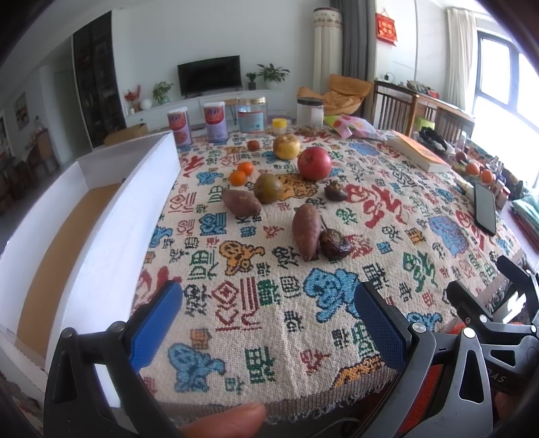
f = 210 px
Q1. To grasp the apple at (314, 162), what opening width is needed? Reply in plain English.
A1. I'd estimate 0.07 m.

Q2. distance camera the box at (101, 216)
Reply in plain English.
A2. Its depth is about 0.18 m.

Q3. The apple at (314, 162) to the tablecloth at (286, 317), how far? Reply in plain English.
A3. 0.27 m

